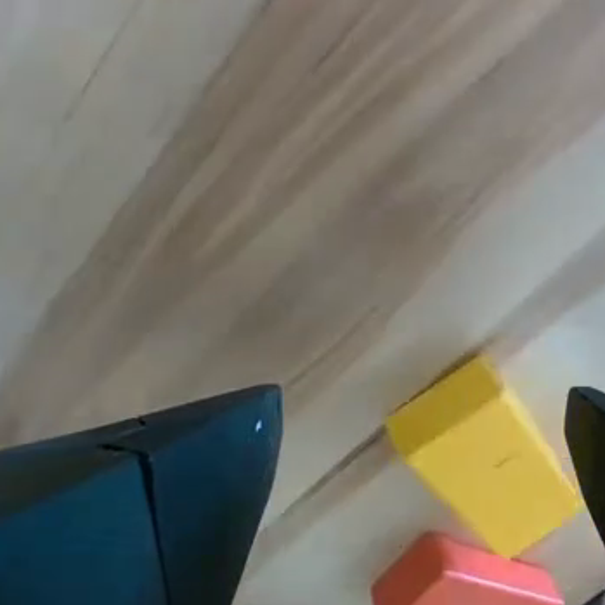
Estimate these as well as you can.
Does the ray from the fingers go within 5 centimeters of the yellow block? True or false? true
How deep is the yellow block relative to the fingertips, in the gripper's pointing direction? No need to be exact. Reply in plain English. The forward offset of the yellow block from the gripper's fingertips along the gripper's pointing direction is 2 centimeters.
